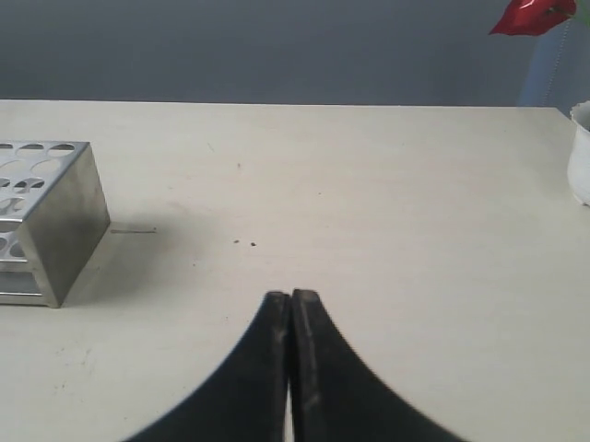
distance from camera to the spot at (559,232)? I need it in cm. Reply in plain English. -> It's 42.7 cm away.
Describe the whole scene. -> A pale tabletop fills most of the view, with a silver metal rack full of round holes on the left and part of a white container at the right edge. Something red hangs into the top right corner, and a dark gripper reaches in from the bottom. Behind the table is a plain blue-grey background.
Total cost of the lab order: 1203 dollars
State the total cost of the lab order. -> 1203 dollars
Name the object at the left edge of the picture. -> A metal rack with round holes
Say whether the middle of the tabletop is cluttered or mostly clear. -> The middle of the tabletop is mostly clear, with just a couple of tiny dark specks.
